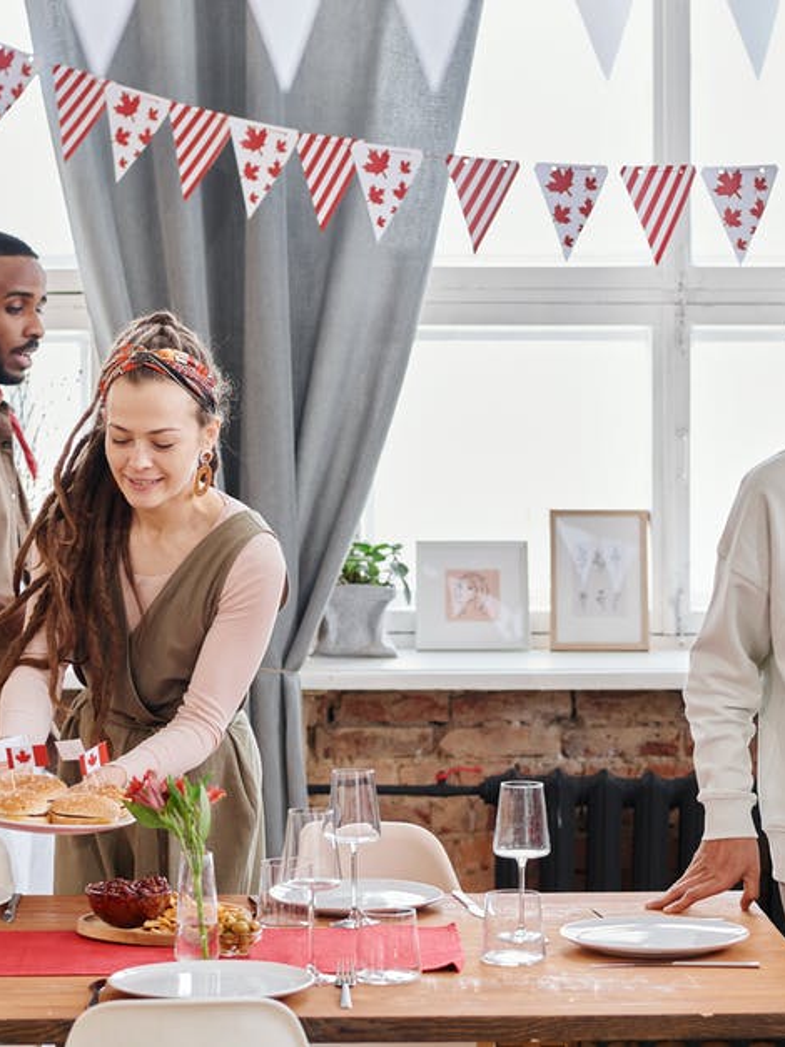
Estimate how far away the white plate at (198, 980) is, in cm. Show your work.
Endpoints: (106, 980), (315, 980)
Physical size ≈ 26.0 cm
Apparent size = 315 - 106 = 209 px
Focal length ≈ 1820 px
Depth = focal length · physical size / apparent size = 1820 · 26.0 / 209 = 226.4 cm
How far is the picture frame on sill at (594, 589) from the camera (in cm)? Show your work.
Endpoints: (599, 509), (599, 651)
Physical size ≈ 33.9 cm
Apparent size = 651 - 509 = 142 px
Depth = focal length · physical size / apparent size = 1820 · 33.9 / 142 = 434.5 cm
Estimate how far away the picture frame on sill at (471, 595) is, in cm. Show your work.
Endpoints: (414, 595), (529, 595)
Physical size ≈ 27.7 cm
Apparent size = 529 - 414 = 115 px
Depth = focal length · physical size / apparent size = 1820 · 27.7 / 115 = 438.4 cm
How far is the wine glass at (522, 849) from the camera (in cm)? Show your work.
Endpoints: (521, 779), (521, 943)
Physical size ≈ 21.8 cm
Apparent size = 943 - 779 = 164 px
Depth = focal length · physical size / apparent size = 1820 · 21.8 / 164 = 241.9 cm
